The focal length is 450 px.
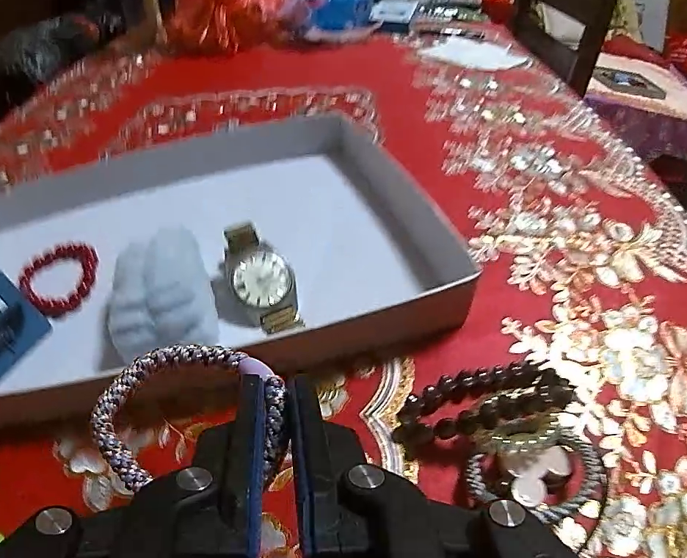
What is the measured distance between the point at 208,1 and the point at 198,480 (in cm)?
77.0

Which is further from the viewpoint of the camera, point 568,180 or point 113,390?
point 568,180

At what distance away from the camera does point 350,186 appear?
334 millimetres

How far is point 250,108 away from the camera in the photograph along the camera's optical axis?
46.6 cm

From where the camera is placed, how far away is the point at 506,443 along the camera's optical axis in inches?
6.75

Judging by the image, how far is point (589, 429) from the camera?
19.0 centimetres

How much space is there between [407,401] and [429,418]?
0.013 meters

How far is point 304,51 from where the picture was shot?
25.02 inches

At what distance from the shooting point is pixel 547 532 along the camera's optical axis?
6.6cm

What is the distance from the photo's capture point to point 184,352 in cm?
13.2

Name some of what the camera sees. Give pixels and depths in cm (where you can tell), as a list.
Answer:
- charm (533,469): 16.8 cm
- white tray (438,236): 25.5 cm
- red bead bracelet (61,278)
- dark bead bracelet (474,401)
- braided rope bracelet (144,399)
- gold watch (262,282): 23.7 cm

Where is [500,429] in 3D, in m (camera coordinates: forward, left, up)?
(0.176, -0.068, -0.062)

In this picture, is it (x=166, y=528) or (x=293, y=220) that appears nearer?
(x=166, y=528)

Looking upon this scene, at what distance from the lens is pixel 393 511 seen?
0.239 feet

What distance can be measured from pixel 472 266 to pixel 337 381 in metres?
0.088

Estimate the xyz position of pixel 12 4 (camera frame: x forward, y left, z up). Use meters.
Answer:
(0.900, 0.952, 0.844)

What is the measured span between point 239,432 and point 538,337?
0.624 feet

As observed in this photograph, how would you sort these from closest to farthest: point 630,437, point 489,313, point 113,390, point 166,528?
point 166,528 → point 113,390 → point 630,437 → point 489,313
